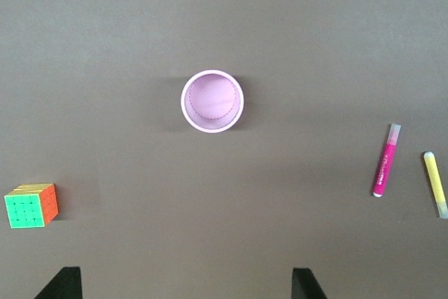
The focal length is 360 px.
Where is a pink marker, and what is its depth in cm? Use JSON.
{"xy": [389, 150], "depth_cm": 61.9}
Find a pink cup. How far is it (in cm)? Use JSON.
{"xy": [211, 95], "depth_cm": 59.6}
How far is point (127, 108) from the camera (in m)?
0.61
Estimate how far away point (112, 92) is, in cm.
60.4
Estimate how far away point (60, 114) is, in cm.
61.4
